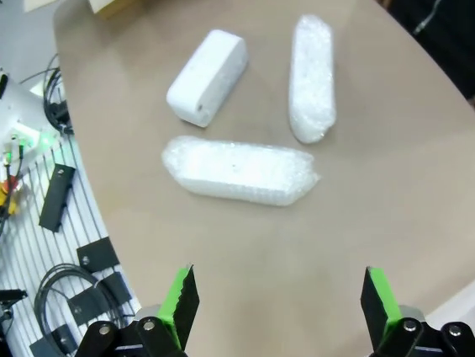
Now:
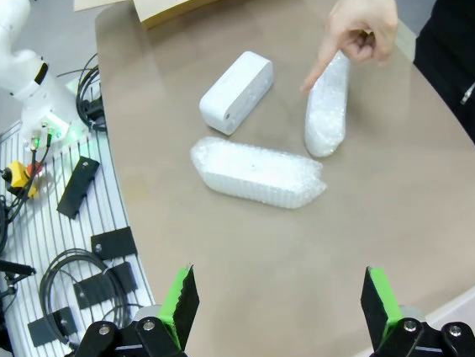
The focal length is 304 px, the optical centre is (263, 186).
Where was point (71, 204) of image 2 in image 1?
[53, 216]
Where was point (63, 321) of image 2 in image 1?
[63, 339]
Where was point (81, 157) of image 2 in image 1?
[56, 164]
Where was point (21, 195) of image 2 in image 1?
[2, 213]
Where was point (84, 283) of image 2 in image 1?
[77, 298]
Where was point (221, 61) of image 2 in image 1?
[189, 44]
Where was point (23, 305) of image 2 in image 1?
[21, 326]
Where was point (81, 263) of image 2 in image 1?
[72, 278]
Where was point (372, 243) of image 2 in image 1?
[375, 234]
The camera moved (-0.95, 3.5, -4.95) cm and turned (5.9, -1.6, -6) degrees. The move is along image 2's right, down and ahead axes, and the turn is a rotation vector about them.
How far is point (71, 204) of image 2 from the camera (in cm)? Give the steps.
Match in image 1: (53, 216)
Lens distortion: too large to triangulate
Depth ≈ 61.3 cm
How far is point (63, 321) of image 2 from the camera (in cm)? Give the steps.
Match in image 1: (63, 339)
Lens distortion: too large to triangulate
Depth ≈ 51.9 cm
